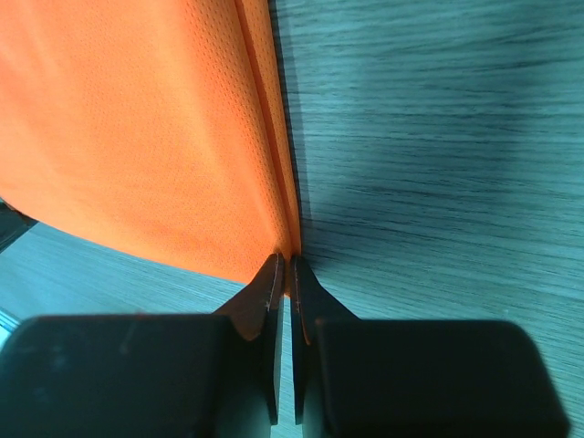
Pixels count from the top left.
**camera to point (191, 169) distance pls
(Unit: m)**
~0.143m

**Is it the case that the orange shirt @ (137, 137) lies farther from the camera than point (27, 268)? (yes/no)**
no

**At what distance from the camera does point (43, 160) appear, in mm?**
~199mm

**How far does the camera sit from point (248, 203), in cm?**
~13.7cm

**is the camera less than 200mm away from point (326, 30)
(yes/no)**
yes

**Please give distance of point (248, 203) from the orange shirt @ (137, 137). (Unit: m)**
~0.058m

